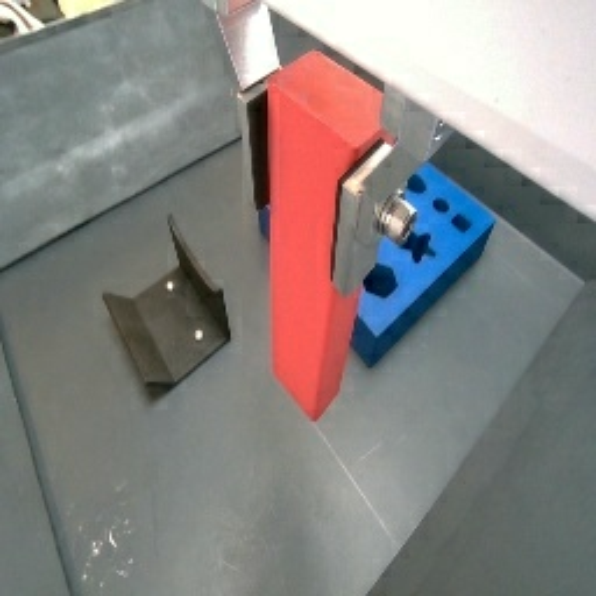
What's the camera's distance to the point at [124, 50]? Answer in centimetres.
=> 57.3 cm
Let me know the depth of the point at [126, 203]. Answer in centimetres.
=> 57.4 cm
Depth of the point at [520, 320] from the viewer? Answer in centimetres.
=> 46.0 cm
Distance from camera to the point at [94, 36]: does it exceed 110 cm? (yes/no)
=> No
